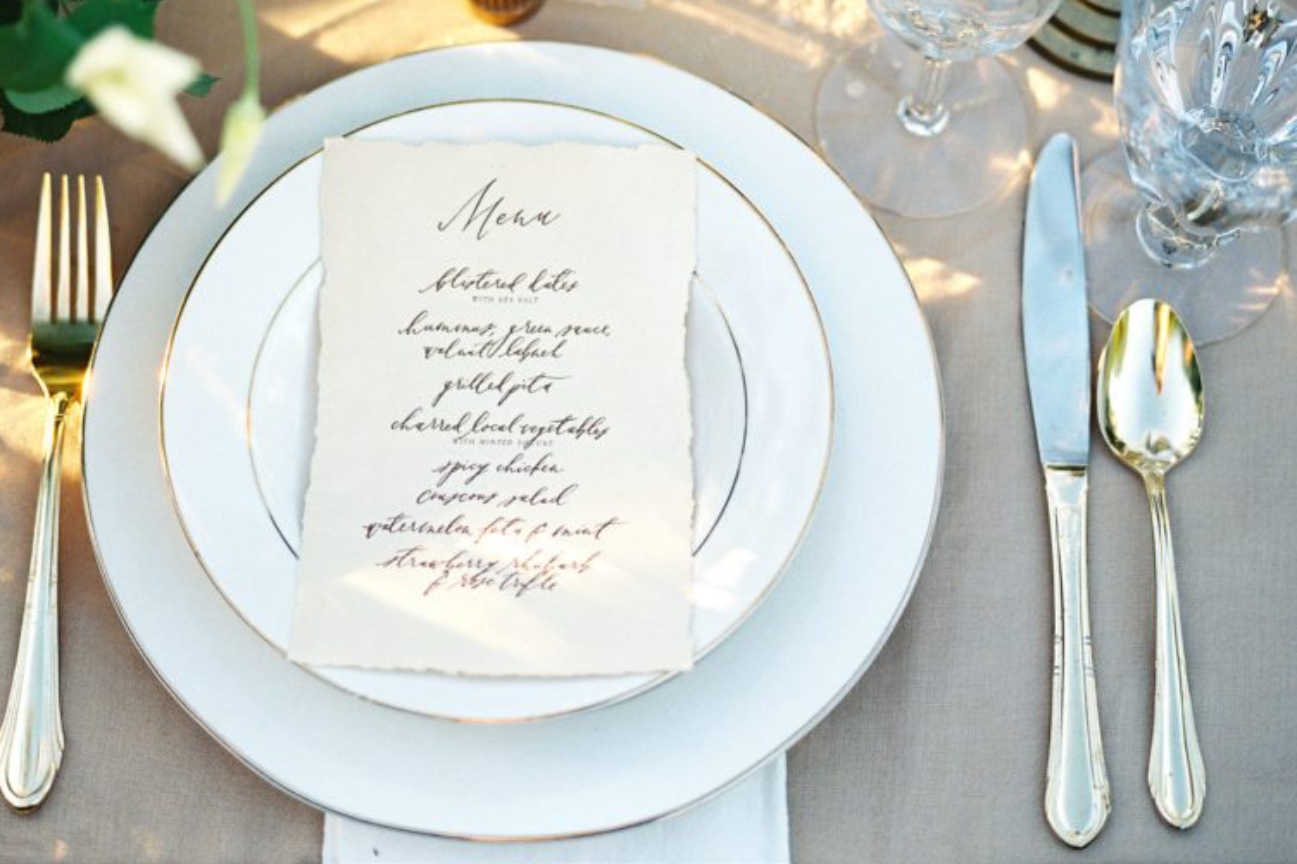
Input: Estimate the physical length of the gold spoon from the picture.
Output: It measures roughly 184 millimetres.
Input: Is the gold-rimmed plate seen at 276,413's width under 90 millimetres? (yes/no)
Output: No.
Input: How far is it from the white charger plate seen at 623,733 over to the gold-rimmed plate seen at 276,413?
Output: approx 157 millimetres
Input: The length of the dinner fork seen at 68,394 is what?
Output: Roughly 219 millimetres.
Input: What is the length of the silver knife at its widest or tallest, whichever is longer?
Output: around 246 millimetres
Input: What's the minimum gripper opening that fits around the white charger plate seen at 623,733?
Output: About 278 millimetres across.
